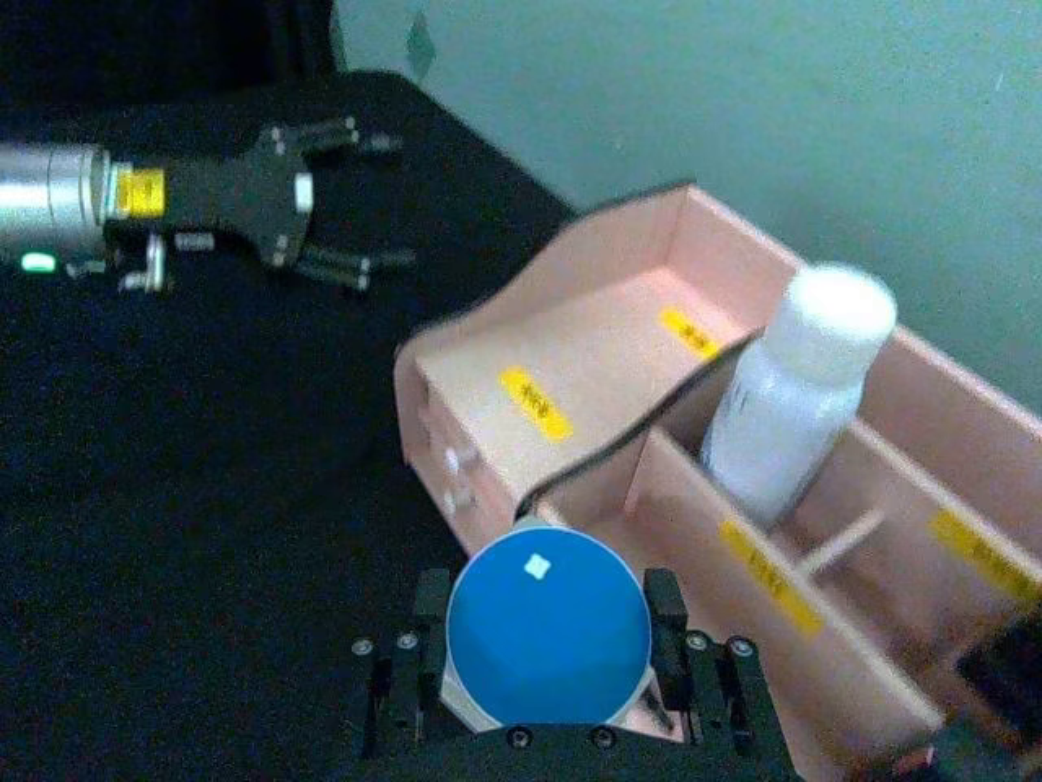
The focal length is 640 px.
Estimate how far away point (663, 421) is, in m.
0.275
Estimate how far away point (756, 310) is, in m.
0.343
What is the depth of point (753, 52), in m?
0.391
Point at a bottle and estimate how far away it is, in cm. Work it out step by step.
Position in the image: (790, 399)
Edges: (727, 491), (870, 276)
Size in the image = √((870 − 727)² + (491 − 276)²) = 258 px
Actual size ≈ 9.6 cm
Depth = focal length × actual size ÷ size in the image = 640 × 9.6 ÷ 258 = 23.8 cm
